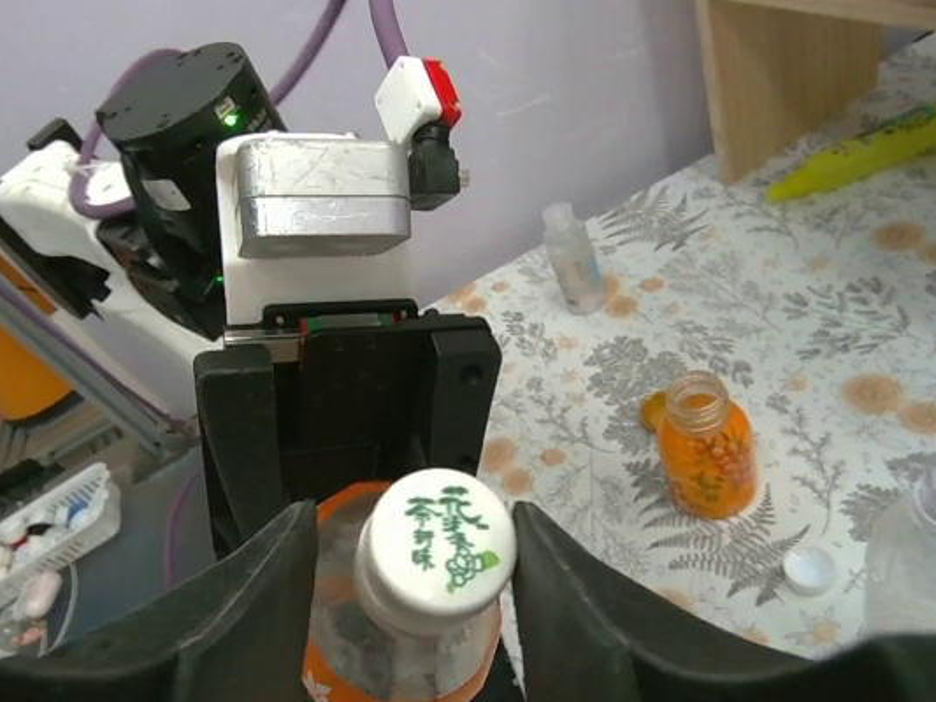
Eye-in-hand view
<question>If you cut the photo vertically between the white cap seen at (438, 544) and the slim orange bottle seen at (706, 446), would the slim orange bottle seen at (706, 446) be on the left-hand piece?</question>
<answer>no</answer>
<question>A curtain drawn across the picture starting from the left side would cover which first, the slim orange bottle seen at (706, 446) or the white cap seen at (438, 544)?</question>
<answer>the white cap</answer>
